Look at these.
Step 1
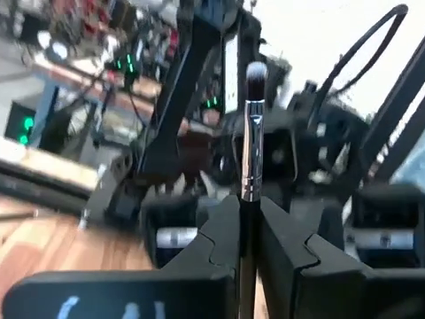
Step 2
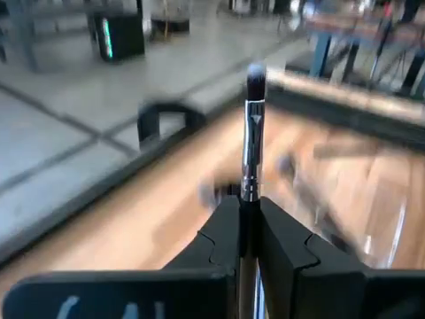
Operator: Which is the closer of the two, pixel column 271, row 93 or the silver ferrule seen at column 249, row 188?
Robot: silver ferrule seen at column 249, row 188
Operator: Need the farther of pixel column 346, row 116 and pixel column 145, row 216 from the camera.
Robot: pixel column 346, row 116
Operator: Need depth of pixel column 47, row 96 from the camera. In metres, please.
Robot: 2.504
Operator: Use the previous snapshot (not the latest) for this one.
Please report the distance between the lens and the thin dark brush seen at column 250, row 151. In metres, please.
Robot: 0.094
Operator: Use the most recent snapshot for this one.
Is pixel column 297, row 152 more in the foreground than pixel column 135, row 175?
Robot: no
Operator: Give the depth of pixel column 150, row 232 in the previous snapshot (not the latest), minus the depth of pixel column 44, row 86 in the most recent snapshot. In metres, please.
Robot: -2.451
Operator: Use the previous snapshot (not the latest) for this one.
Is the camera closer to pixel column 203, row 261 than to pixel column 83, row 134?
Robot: yes
